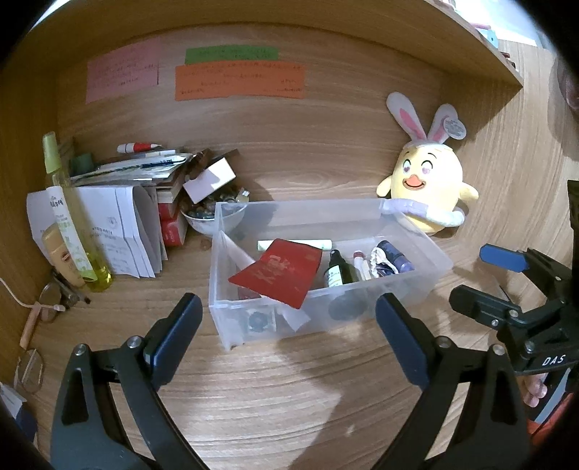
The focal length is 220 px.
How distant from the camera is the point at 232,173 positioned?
11.79 inches

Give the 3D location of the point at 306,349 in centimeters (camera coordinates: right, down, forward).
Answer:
(1.8, 11.6, 20.1)

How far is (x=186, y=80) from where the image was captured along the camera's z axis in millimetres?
260

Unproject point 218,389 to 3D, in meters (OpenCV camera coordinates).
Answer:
(-0.064, 0.141, 0.158)

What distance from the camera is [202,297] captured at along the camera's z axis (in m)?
0.246

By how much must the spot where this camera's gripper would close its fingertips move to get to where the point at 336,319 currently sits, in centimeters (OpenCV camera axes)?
(4.7, 5.1, 7.7)

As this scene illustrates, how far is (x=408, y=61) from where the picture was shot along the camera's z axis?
298mm

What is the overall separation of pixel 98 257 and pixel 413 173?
0.517 metres

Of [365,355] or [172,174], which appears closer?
[365,355]

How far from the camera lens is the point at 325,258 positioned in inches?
12.45

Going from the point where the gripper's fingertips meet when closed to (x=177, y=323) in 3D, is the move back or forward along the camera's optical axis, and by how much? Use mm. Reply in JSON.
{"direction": "back", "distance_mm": 51}

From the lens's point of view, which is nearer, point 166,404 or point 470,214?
point 166,404

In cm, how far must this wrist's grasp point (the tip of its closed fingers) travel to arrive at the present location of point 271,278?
4.5

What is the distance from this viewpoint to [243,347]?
198mm

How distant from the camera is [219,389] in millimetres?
158

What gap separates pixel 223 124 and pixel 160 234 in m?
0.197

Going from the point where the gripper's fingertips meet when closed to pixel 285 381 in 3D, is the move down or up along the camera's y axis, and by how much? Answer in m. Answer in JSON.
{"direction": "down", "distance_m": 0.101}

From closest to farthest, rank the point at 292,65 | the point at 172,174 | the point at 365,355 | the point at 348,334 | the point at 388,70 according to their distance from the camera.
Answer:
the point at 365,355
the point at 348,334
the point at 172,174
the point at 292,65
the point at 388,70

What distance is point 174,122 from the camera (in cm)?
29.3

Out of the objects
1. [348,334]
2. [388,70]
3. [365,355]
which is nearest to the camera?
[365,355]

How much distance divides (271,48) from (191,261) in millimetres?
353

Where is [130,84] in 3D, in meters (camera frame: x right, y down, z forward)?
(-0.258, -0.243, 0.227)

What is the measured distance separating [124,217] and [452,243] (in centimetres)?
55.1

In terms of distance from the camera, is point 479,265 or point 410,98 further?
point 410,98

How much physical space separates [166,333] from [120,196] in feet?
0.635

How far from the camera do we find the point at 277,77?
11.59 inches

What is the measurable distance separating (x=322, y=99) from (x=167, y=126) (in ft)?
0.874
